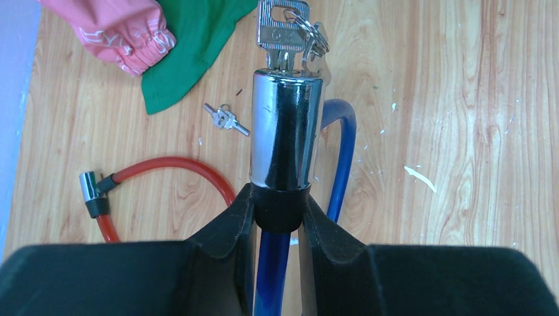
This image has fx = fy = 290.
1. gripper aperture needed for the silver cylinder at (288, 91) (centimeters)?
2
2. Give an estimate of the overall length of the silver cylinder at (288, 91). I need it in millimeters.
40
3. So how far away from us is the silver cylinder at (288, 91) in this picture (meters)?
0.09
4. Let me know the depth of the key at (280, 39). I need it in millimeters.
92
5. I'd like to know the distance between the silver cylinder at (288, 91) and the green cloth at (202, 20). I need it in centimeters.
31
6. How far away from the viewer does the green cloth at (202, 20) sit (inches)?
13
